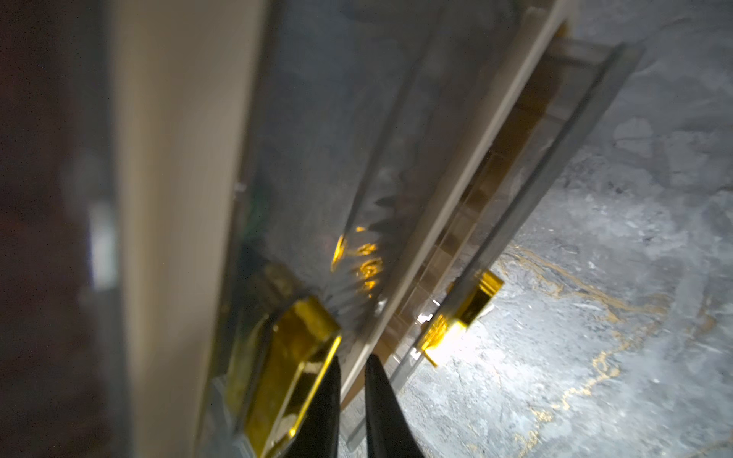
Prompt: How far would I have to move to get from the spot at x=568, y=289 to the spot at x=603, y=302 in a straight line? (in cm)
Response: That's roughly 1.4cm.

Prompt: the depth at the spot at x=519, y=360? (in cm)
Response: It's 14.9cm away.

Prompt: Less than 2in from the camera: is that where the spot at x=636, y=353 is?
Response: no

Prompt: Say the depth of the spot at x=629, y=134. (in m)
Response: Maybe 0.111m.

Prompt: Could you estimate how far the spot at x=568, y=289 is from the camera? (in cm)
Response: Maybe 13.1cm.

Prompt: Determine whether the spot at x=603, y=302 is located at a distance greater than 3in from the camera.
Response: yes

